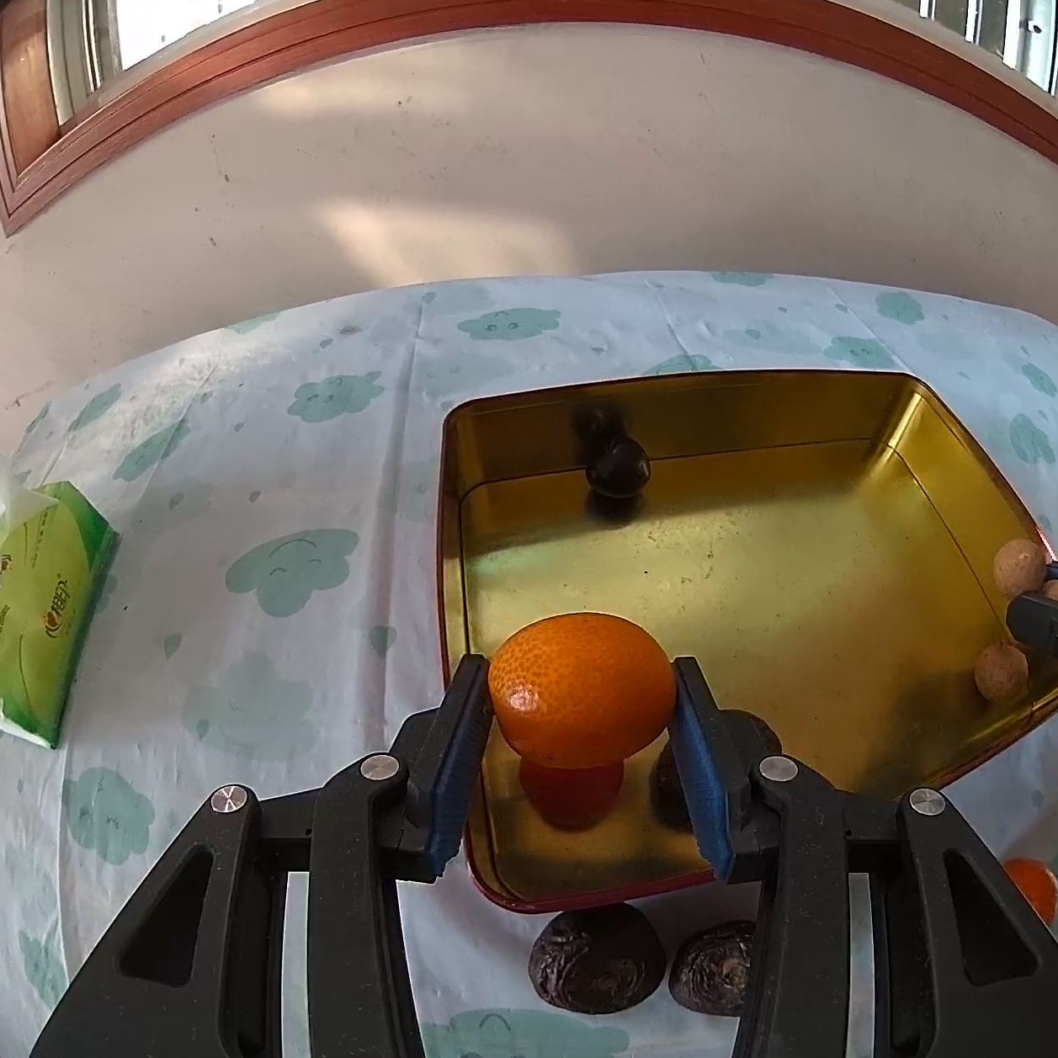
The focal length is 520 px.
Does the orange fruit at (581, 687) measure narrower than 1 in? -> no
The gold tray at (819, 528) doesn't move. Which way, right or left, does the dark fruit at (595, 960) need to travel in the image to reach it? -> right
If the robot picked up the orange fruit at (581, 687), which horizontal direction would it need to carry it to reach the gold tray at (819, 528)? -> right
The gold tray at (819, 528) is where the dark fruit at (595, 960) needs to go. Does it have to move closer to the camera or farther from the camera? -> farther
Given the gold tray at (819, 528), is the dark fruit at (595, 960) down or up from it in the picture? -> down
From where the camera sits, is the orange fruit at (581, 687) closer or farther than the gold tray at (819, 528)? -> closer
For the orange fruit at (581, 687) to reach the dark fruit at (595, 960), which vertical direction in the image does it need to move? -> down
